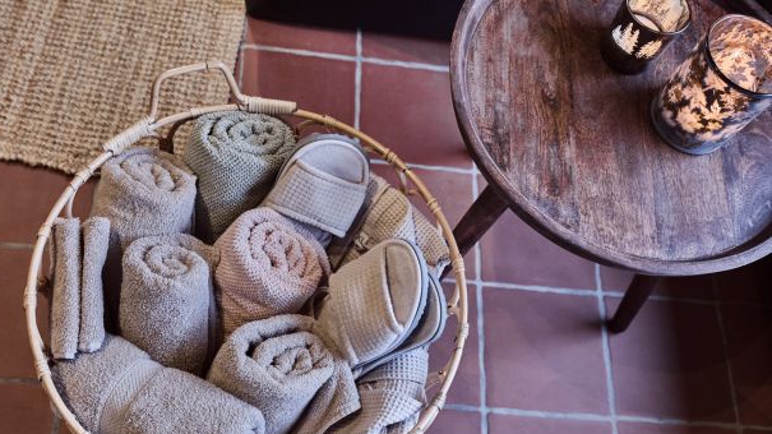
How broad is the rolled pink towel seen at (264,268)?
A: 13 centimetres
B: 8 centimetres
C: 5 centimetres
A
